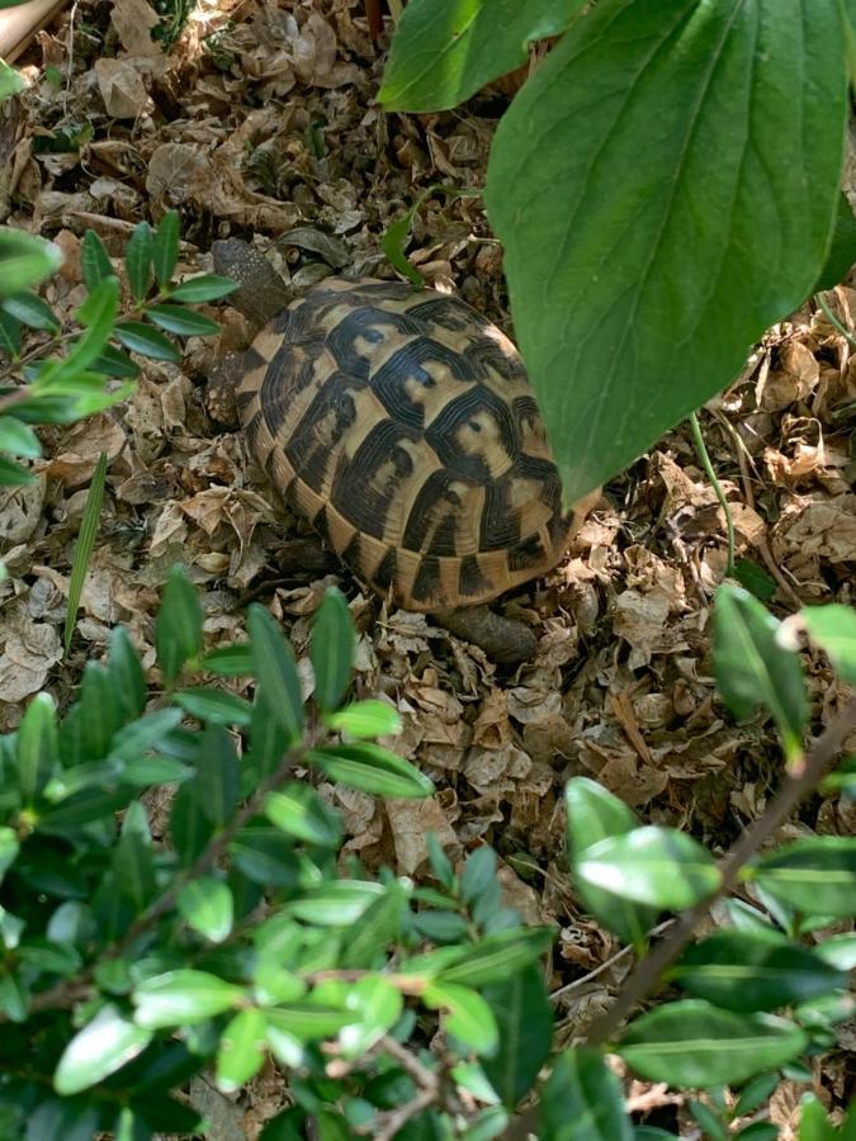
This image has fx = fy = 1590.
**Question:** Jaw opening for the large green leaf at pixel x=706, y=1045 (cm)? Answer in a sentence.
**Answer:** Width-wise, the large green leaf at pixel x=706, y=1045 comes in at 1.7 cm.

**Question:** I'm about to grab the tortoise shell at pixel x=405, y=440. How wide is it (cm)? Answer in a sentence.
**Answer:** The estimated width of the tortoise shell at pixel x=405, y=440 is 10.9 cm.

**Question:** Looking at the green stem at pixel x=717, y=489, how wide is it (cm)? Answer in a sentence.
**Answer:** The width of the green stem at pixel x=717, y=489 is 0.3 cm.

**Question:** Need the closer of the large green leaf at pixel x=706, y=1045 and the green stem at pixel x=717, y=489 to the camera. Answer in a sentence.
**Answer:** Between the large green leaf at pixel x=706, y=1045 and the green stem at pixel x=717, y=489, the one closer to the camera is the large green leaf.

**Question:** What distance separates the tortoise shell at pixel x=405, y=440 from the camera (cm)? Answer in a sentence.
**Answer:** From the viewpoint of this photo, the tortoise shell at pixel x=405, y=440 is 64.4 cm away.

